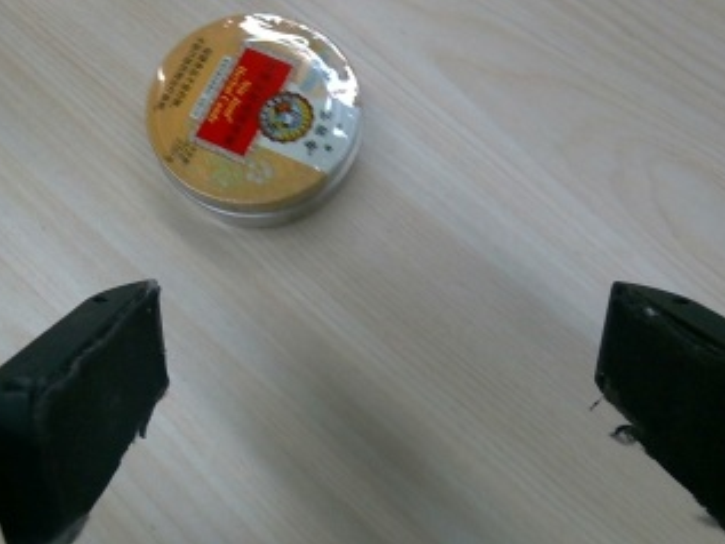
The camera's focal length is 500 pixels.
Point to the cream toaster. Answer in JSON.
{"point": null}
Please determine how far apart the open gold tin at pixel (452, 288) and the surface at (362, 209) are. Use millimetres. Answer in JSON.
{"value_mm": null}
